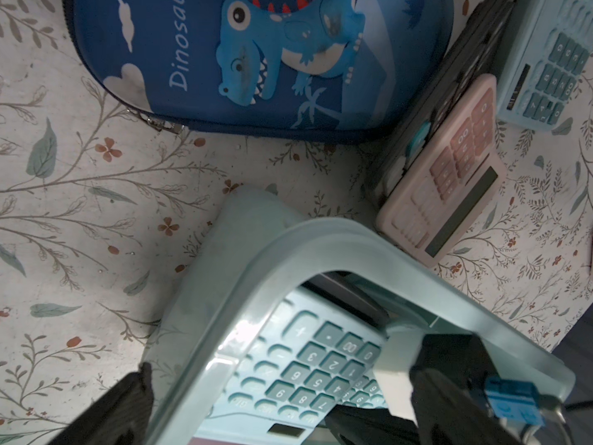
Question: Should a planner that only sees the left half of the picture be able to grasp the pink calculator near x=446, y=188?
Answer: No.

Question: A puck slides from the pink calculator near x=446, y=188 horizontally toward the left border of the image. Will it go over the image's central vertical line?
Answer: Yes.

Question: If the gripper swept sideways toward the teal calculator near x=562, y=8, which of its sides, right or left, would the gripper reach first, as seen from the camera?
Answer: Left.

Question: Hooking the teal calculator near x=562, y=8 and towing it leftward across the picture would take it which way, toward the centre or away from the centre?
Answer: Toward the centre.

